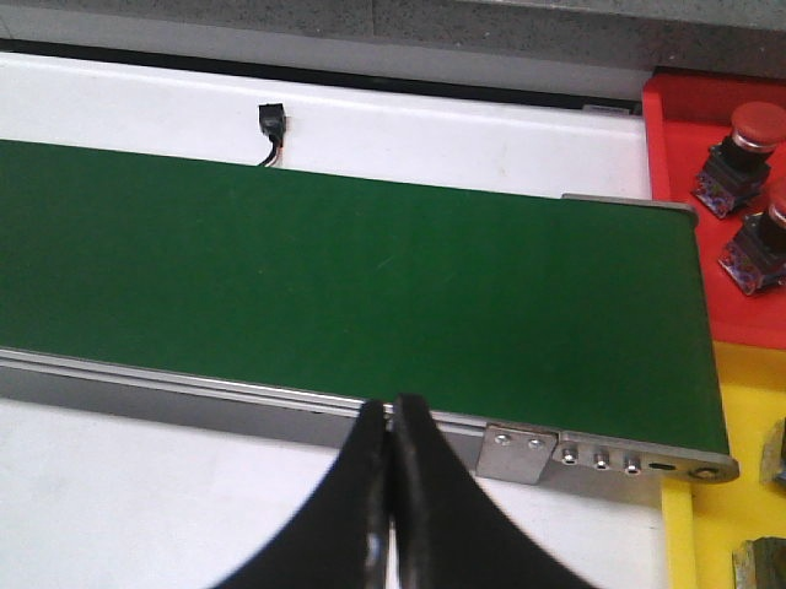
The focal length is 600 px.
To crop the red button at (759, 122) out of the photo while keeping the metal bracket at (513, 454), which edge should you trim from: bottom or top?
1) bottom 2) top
2)
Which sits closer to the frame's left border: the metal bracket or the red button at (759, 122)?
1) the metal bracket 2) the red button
1)
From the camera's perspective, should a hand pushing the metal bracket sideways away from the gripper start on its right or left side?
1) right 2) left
2)
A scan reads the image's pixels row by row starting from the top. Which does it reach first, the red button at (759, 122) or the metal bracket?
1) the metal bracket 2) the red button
2)
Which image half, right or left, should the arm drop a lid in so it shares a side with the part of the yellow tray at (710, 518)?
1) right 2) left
1)
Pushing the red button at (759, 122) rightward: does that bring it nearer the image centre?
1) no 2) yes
1)
